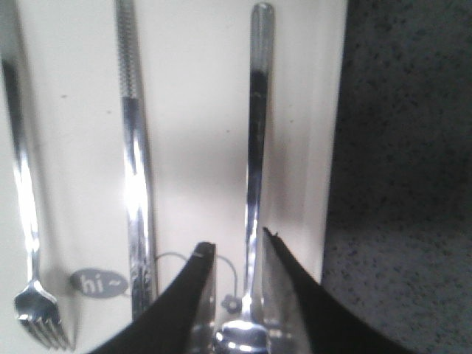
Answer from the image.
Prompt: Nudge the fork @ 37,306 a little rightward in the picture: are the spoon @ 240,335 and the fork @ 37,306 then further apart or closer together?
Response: Closer together.

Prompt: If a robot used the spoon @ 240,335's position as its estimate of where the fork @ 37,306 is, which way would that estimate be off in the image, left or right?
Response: Right.

